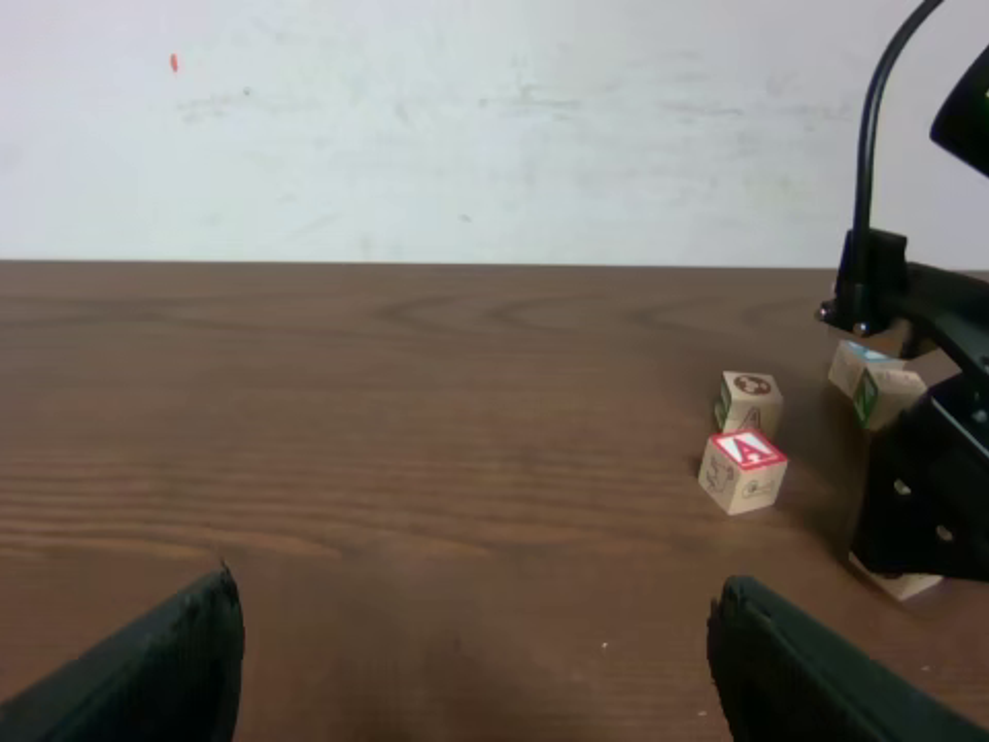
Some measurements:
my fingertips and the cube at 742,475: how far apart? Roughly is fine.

I estimate 27 cm.

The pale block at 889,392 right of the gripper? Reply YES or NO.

YES.

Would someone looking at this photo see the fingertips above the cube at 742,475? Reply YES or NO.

NO.

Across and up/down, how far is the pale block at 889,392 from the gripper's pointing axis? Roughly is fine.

You'd move 24 cm right and 11 cm down.

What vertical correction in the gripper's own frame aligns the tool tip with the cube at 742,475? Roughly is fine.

It's 12 cm down in the gripper's frame.

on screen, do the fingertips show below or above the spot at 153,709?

The fingertips appear above the spot at 153,709 in the shot.

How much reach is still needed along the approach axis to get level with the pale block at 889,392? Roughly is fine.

28 cm ahead.

